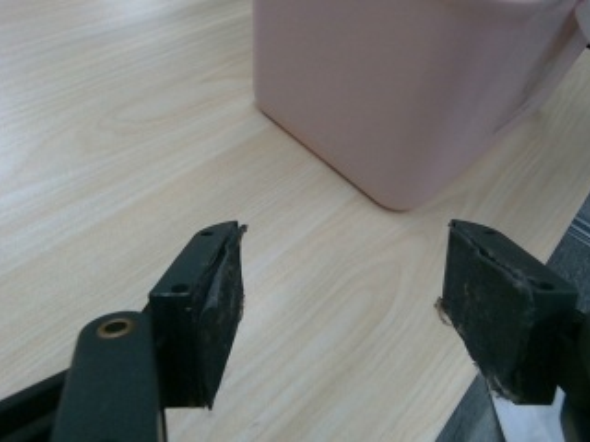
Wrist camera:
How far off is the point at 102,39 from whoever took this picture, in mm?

Approximately 325 millimetres.

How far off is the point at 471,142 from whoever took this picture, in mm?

Approximately 227 millimetres.

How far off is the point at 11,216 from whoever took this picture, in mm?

Approximately 212 millimetres.

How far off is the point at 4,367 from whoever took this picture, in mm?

Approximately 167 millimetres.

